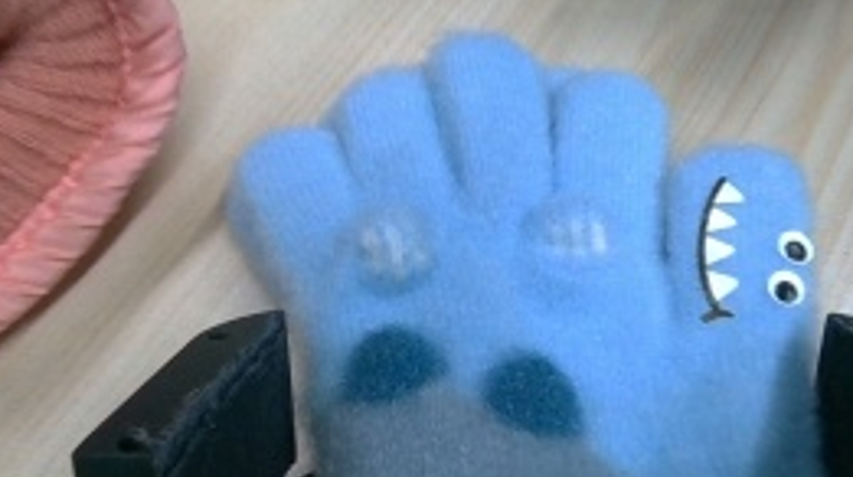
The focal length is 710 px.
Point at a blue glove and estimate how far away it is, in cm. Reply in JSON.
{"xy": [534, 276], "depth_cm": 9.0}
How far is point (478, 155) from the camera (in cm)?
10.0
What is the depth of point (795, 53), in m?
0.15
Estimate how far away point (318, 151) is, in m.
0.10
